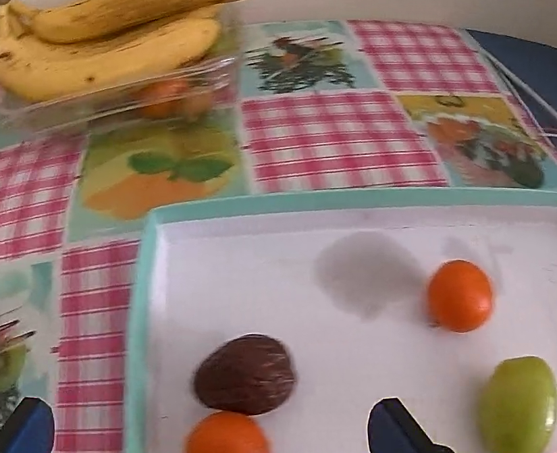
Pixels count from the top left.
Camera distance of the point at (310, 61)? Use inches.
It's about 13.5 in away.
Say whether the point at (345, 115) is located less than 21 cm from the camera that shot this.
nope
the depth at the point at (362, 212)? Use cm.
Looks like 22.1 cm.
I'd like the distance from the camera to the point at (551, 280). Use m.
Approximately 0.216 m.
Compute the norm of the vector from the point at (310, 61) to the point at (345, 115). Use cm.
About 7.8 cm apart.
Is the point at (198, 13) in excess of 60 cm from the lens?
nope
